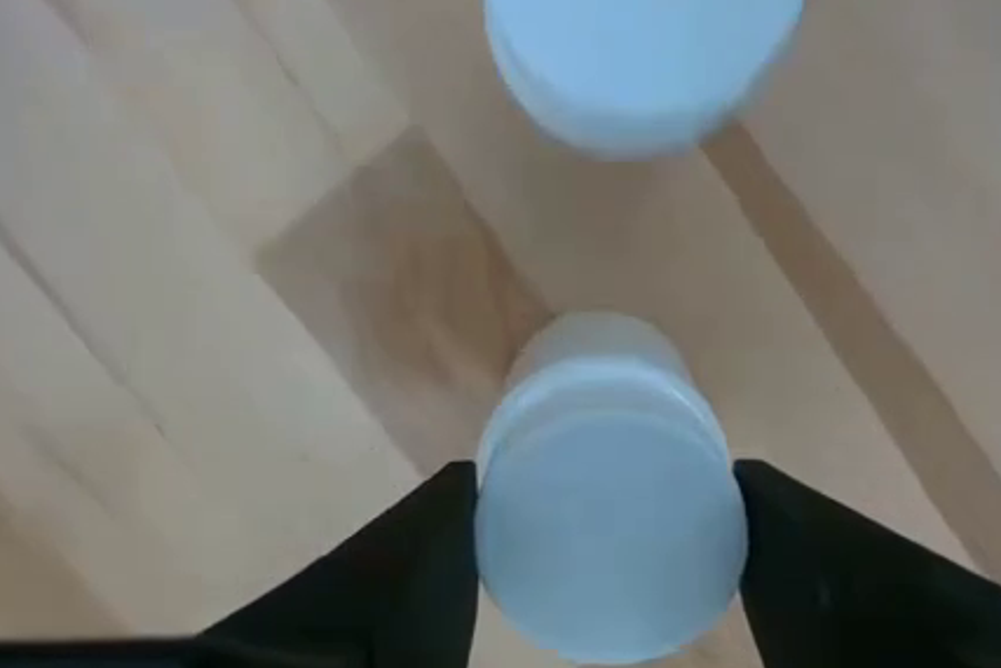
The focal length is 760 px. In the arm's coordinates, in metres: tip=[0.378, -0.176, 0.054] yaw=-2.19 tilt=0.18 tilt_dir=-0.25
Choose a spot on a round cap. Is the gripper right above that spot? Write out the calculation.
Round cap: pixel (608, 521)
Going straight down, the gripper lands at: (615, 499)
Offset right in the image ≈ -0.002 m
Offset up in the image ≈ 0.002 m
Image right, in the arm's axes = (cos(yaw), sin(yaw)) = (cos(-2.19), sin(-2.19)) = (-0.580, -0.814)
Image up, in the arm's axes = (-sin(yaw), cos(yaw)) = (0.814, -0.580)
Move = offset right × image right + offset up × image up = -0.002 × (-0.580, -0.814) + 0.002 × (0.814, -0.580) = (0.003, 0.000) m
Target = tip + move = (0.378, -0.176) + (0.003, 0.000) = (0.381, -0.176) m
Distance to move = √(0.003² + 0.000²) = 0.003 m
Lined up (within 0.02 m)? 0.003 < 0.02, so yes
